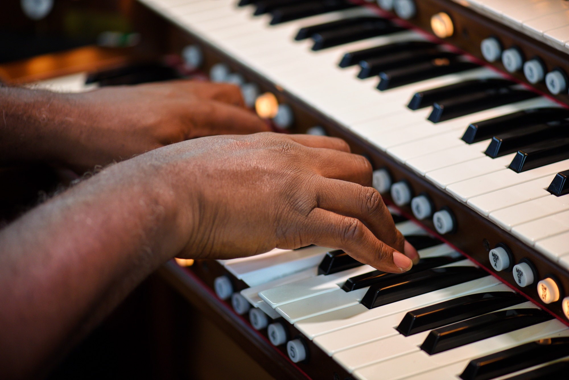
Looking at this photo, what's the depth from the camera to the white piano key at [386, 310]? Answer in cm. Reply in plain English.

59.4 centimeters from the camera.

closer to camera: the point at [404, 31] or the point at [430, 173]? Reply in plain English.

The point at [430, 173] is closer.

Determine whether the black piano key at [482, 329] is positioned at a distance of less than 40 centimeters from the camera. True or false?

false

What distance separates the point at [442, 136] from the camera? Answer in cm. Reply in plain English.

About 67.8 centimeters.

